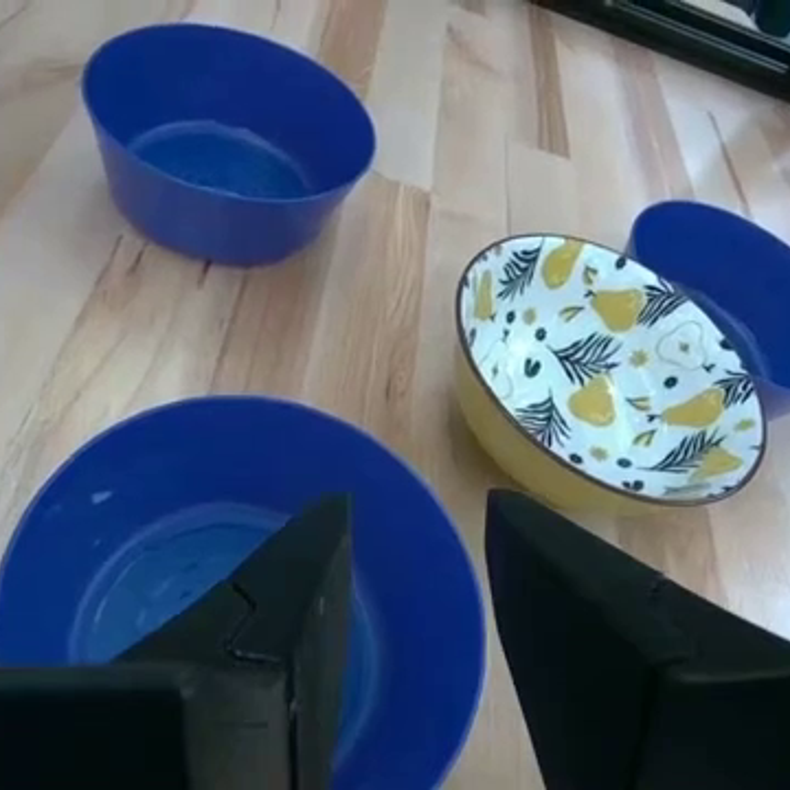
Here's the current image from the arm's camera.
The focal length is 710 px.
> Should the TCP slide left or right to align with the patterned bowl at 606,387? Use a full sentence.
Compared with the jaws, the patterned bowl at 606,387 is off to the right.
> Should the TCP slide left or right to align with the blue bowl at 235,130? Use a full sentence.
Compared with the jaws, the blue bowl at 235,130 is off to the left.
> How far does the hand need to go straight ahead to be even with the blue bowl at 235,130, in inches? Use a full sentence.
Along the gripper's pointing direction, the blue bowl at 235,130 lies ahead of the fingertips by 11.1 in.
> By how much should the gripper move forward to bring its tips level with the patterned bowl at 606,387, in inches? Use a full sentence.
The patterned bowl at 606,387 lies ahead of the gripper tips, along the gripper axis, by 7.6 in.
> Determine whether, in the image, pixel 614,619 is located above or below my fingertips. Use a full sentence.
In the image, pixel 614,619 is below the fingertips.
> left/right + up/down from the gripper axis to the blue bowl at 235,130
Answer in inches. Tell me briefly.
Go 2.9 in left and 2.5 in up.
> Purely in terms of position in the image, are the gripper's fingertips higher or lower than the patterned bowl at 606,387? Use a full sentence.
In the image, the gripper's fingertips appear lower than the patterned bowl at 606,387.
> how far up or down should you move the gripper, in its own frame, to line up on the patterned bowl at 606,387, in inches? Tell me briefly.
Move 1.7 in down.
